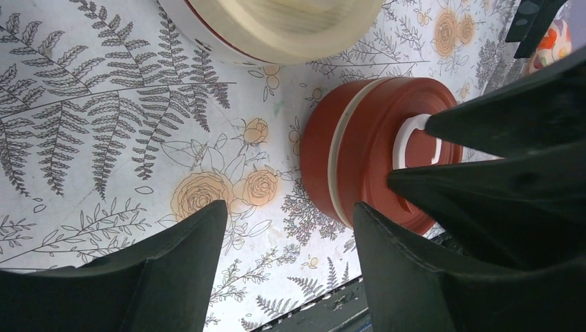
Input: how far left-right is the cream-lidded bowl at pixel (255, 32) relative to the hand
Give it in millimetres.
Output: left by 13 mm
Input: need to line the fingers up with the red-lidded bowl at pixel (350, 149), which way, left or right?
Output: right
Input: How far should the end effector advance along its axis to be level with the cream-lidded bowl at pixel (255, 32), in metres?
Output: 0.04 m
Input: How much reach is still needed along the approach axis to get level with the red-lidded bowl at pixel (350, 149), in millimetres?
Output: 41 mm
